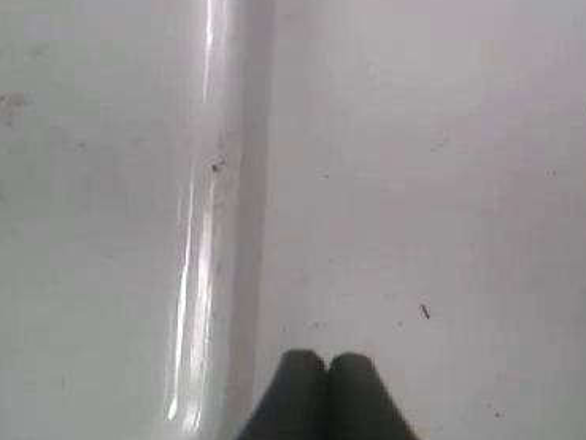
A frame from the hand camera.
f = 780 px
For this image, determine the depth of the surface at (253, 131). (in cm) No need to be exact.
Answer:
25
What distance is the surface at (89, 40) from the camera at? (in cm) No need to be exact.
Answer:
26
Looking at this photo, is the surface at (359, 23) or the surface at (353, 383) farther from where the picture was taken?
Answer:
surface at (359, 23)
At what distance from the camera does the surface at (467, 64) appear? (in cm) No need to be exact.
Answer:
25
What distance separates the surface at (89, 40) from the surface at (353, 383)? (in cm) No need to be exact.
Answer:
19
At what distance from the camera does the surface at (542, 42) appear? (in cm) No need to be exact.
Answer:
25
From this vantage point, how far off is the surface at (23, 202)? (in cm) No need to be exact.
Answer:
25
